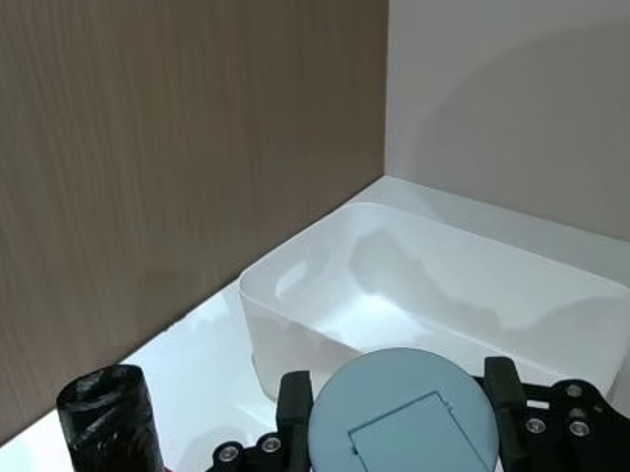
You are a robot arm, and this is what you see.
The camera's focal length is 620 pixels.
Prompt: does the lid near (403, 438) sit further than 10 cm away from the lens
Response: yes

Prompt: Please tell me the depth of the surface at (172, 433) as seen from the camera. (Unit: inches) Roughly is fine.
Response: roughly 22 in

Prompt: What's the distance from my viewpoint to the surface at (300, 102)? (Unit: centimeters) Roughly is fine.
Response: roughly 73 cm

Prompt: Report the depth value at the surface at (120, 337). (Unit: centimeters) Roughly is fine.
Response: roughly 62 cm

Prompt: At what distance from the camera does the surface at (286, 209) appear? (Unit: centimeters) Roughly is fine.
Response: roughly 77 cm

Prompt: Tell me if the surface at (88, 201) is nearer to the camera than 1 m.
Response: yes

